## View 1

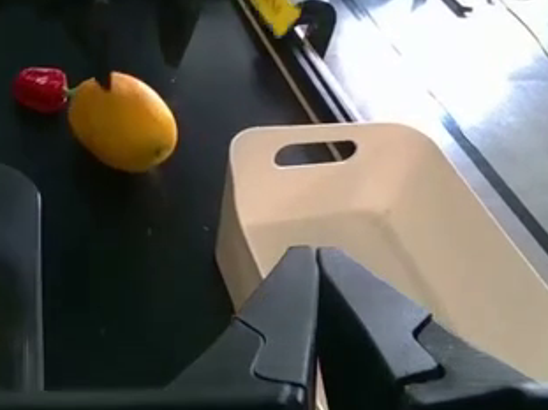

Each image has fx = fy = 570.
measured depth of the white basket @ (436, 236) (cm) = 36.3
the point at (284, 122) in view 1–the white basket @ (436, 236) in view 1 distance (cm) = 16.6
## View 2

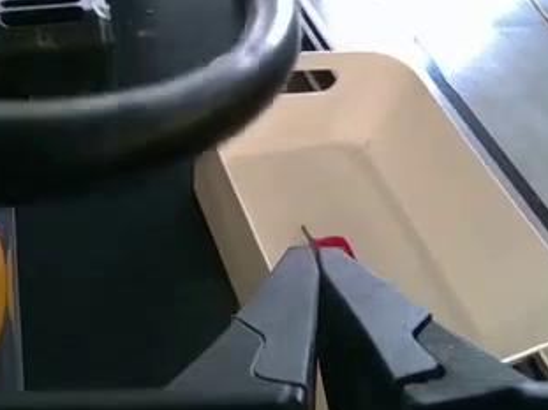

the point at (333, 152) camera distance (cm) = 39.5
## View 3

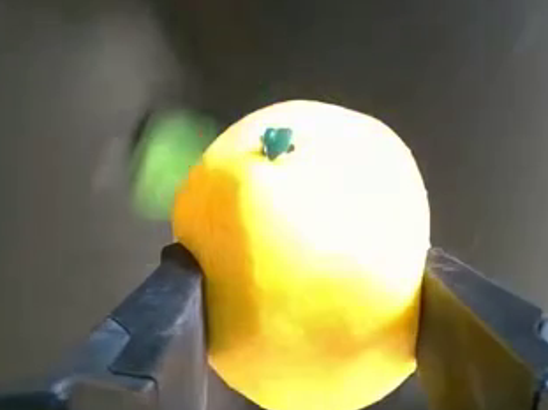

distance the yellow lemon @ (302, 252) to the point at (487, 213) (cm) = 23.1
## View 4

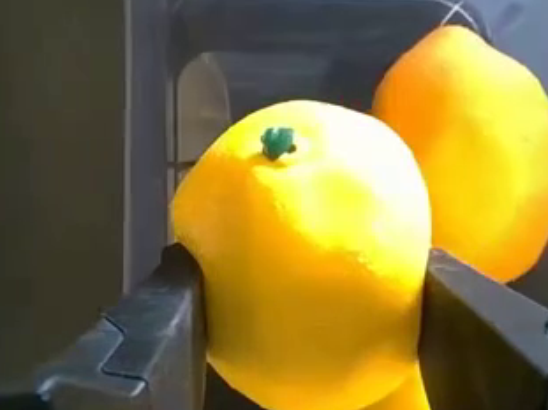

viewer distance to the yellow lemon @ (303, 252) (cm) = 8.9
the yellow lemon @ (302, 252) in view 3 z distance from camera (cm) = 8.5
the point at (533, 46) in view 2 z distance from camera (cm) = 248.6
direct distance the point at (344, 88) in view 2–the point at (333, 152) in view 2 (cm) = 5.1
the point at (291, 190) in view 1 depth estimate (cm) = 36.5
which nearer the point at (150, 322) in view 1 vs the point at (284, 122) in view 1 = point at (150, 322) in view 1
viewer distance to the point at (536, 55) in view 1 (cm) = 280.2
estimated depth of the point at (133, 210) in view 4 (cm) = 19.7
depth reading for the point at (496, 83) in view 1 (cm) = 249.2
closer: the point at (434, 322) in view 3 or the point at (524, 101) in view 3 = point at (434, 322) in view 3
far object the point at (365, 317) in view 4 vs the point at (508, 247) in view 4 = point at (508, 247) in view 4
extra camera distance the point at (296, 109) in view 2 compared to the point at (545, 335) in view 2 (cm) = 8.7
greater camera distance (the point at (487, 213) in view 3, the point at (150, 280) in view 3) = point at (487, 213) in view 3
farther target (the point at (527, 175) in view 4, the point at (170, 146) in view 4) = point at (170, 146) in view 4
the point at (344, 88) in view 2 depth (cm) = 36.1
